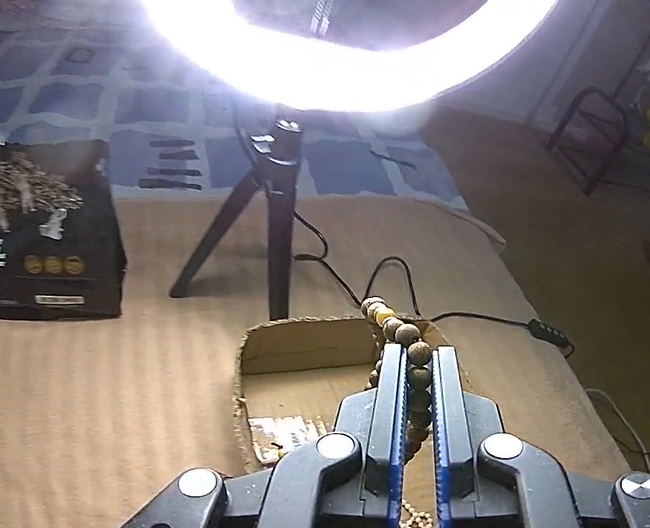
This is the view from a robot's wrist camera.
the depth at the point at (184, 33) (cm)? Depth: 22.0 centimetres.
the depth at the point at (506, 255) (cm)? Depth: 117.2 centimetres.
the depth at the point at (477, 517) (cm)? Depth: 6.6 centimetres.
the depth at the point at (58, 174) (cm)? Depth: 28.6 centimetres.
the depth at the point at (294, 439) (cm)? Depth: 32.7 centimetres.
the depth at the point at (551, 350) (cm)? Depth: 48.1 centimetres.
